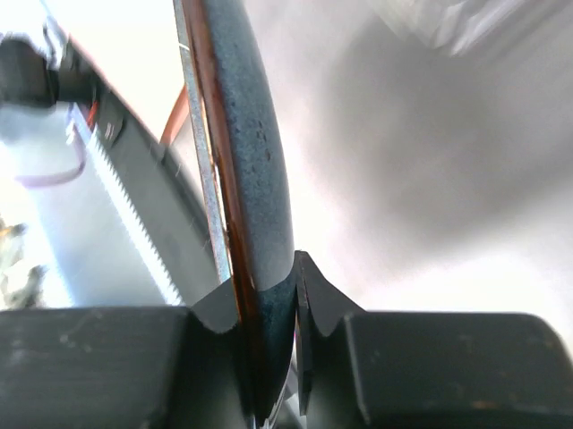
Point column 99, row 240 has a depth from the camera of 63 centimeters.
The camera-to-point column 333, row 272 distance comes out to 37 centimeters.
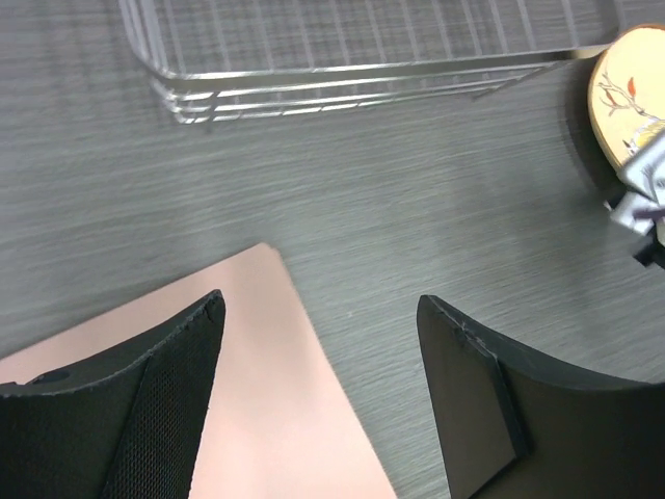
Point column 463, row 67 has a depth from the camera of 24 centimeters.
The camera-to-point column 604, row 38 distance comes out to 42 centimeters.
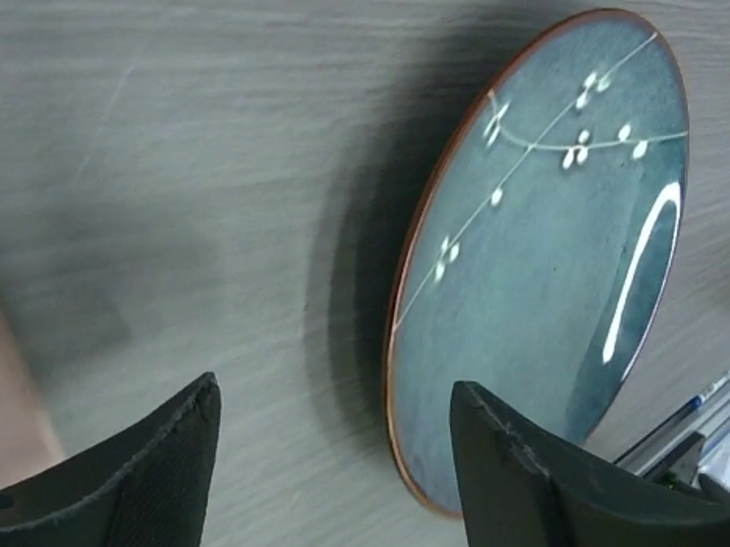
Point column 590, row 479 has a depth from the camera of 8 centimeters.
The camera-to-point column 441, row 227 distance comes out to 21 centimeters.
